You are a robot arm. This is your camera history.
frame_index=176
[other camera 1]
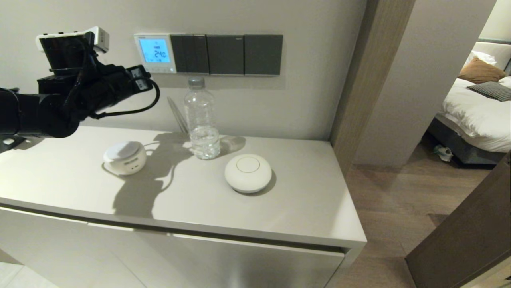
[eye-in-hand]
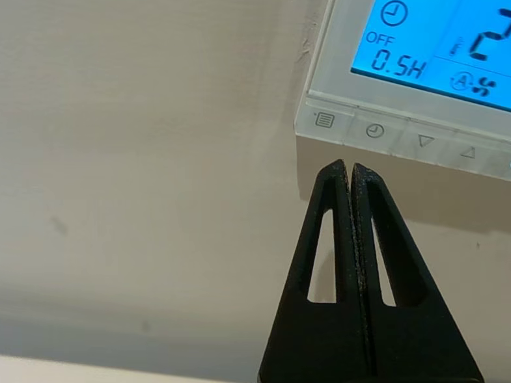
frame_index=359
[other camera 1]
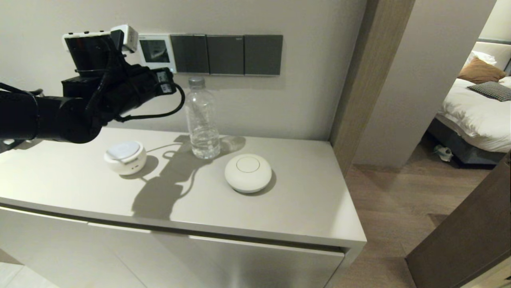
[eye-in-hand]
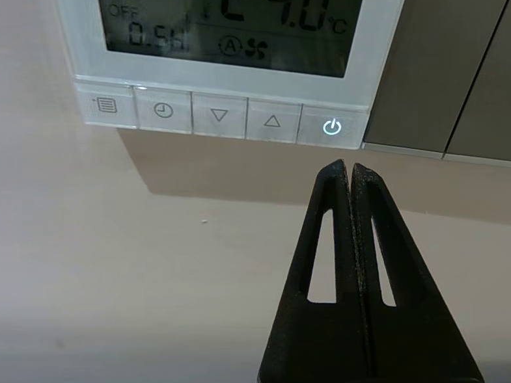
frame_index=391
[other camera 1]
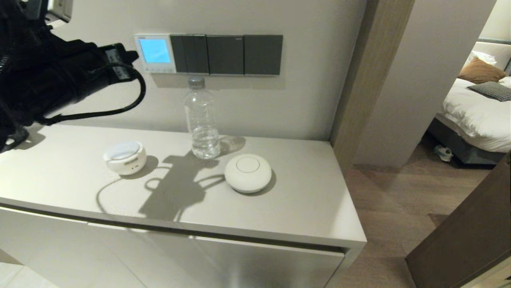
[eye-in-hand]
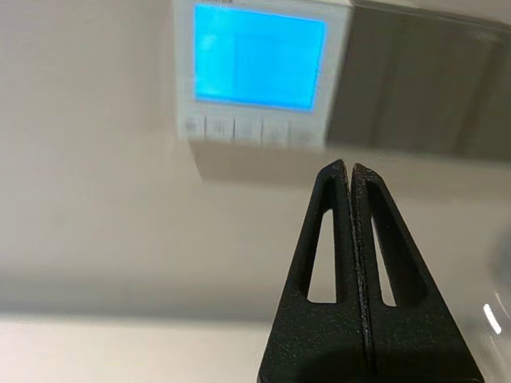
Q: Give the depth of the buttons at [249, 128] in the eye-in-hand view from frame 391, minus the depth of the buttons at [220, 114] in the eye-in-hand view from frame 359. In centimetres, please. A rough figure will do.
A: 12 centimeters
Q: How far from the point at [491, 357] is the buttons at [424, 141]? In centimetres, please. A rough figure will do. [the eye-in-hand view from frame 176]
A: approximately 20 centimeters
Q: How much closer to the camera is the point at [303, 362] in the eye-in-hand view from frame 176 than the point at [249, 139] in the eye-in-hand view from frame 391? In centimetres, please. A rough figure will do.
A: 18 centimeters
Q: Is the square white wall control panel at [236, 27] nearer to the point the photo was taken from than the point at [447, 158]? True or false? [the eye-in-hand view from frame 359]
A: true
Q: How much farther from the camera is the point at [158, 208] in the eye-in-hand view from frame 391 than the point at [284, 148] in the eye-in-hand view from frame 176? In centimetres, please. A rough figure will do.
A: 16 centimeters
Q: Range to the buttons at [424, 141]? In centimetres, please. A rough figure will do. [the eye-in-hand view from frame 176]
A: approximately 13 centimeters
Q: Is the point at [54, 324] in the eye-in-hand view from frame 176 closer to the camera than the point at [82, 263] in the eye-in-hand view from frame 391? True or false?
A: true
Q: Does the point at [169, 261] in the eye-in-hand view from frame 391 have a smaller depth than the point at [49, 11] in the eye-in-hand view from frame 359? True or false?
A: false
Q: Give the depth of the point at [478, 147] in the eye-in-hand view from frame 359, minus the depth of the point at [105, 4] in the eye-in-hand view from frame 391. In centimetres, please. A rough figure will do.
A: -9 centimeters
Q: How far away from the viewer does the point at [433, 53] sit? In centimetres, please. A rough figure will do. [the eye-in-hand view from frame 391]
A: approximately 22 centimeters
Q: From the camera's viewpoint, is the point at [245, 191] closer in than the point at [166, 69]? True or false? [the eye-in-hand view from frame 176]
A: false
